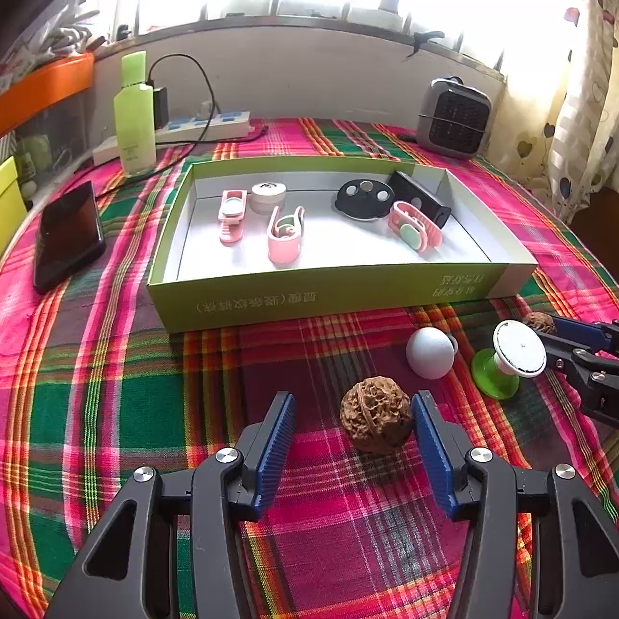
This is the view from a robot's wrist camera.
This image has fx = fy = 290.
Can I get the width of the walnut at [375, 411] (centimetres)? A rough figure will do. Maybe 3 cm.
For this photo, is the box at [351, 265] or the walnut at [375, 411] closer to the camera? The walnut is closer.
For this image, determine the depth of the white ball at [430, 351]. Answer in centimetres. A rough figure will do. Maybe 13 cm.
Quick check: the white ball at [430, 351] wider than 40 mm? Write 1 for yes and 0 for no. 0
